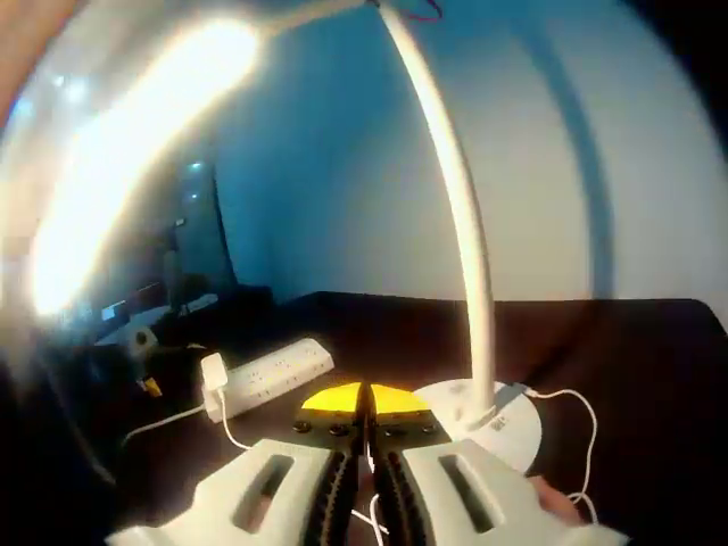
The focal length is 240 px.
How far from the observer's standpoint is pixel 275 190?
102.3 centimetres

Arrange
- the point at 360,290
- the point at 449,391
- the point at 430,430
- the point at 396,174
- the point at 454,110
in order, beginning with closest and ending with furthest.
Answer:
the point at 430,430
the point at 449,391
the point at 454,110
the point at 396,174
the point at 360,290

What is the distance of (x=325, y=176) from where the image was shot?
73.1cm

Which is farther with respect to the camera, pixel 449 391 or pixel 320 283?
pixel 320 283

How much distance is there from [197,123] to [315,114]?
184.6 cm

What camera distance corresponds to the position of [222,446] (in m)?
0.18

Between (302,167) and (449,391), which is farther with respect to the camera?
(302,167)

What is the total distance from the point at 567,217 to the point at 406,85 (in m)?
0.44

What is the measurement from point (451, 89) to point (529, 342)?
1.593 ft

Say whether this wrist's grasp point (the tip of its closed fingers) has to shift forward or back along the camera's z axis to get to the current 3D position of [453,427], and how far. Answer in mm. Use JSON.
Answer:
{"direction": "forward", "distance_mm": 32}

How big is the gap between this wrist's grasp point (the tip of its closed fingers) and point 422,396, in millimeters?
116

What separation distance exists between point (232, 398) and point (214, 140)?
2607mm

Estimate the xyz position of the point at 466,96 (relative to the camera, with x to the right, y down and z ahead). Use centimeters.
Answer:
(20.0, -35.4, 34.7)

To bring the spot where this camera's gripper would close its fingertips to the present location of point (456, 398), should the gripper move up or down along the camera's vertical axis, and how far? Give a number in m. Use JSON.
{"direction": "down", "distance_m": 0.061}

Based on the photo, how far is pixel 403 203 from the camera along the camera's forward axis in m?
0.56

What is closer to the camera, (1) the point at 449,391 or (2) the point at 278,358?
(1) the point at 449,391

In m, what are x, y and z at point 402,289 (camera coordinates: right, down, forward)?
(0.098, 0.039, 0.641)

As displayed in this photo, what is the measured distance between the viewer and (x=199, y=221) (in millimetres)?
2119

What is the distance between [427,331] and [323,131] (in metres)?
0.67

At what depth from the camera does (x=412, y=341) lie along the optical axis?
1.186 feet

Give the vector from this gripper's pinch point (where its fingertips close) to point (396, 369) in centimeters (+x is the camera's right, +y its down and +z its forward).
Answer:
(2.9, 6.9, 17.2)

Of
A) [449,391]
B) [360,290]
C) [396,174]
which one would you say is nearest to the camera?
[449,391]

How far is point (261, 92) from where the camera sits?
0.91m

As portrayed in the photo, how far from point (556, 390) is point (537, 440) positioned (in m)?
0.08

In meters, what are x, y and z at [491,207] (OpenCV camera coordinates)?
(0.241, -0.129, 0.403)

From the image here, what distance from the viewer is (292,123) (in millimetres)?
783

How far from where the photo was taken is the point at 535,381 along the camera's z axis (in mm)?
186
